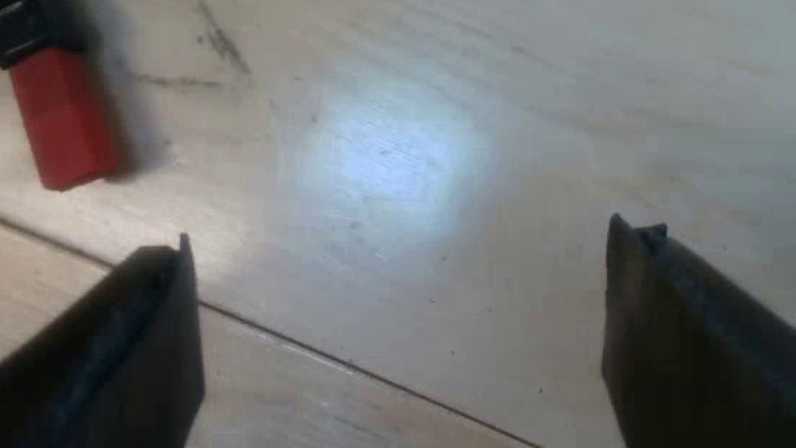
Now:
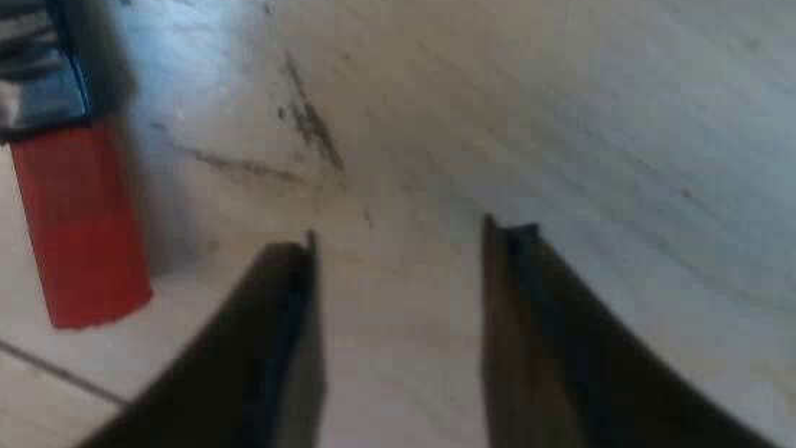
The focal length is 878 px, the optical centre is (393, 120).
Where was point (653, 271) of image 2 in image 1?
[499, 111]
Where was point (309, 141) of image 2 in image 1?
[222, 56]
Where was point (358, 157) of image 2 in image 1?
[257, 61]
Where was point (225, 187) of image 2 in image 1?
[169, 99]
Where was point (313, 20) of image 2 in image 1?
out of view
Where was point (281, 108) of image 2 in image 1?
[199, 36]
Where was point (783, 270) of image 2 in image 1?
[608, 92]
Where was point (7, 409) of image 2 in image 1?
[41, 287]
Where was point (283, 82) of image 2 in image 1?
[198, 17]
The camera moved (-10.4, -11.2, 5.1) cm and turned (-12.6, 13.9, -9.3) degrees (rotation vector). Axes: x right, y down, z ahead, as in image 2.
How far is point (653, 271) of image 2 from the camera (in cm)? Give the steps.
In image 1: (499, 111)
Lens distortion: small
With the camera's turn undone = (499, 111) rotated by (12.6, -13.9, 9.3) degrees = (301, -86)
Parallax in y = -86 - 271 = -357 px
Pixels from centre = -86 - 120 = -206 px
Depth = (focal length * move down - pixels from centre * move ahead) / parallax = (878 * (-11.2) - (-206) * 5.1) / (-357) = (-9833.6 - (-1050.6)) / (-357) = -8783 / (-357) = 24.6 cm
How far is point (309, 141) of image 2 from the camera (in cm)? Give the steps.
In image 1: (222, 56)
Lens distortion: small
With the camera's turn undone = (222, 56) rotated by (12.6, -13.9, 9.3) degrees = (3, -209)
Parallax in y = -209 - 141 = -350 px
Pixels from centre = -209 - 120 = -329 px
Depth = (focal length * move down - pixels from centre * move ahead) / parallax = (878 * (-11.2) - (-329) * 5.1) / (-350) = (-9833.6 - (-1677.9)) / (-350) = -8155.7 / (-350) = 23.3 cm
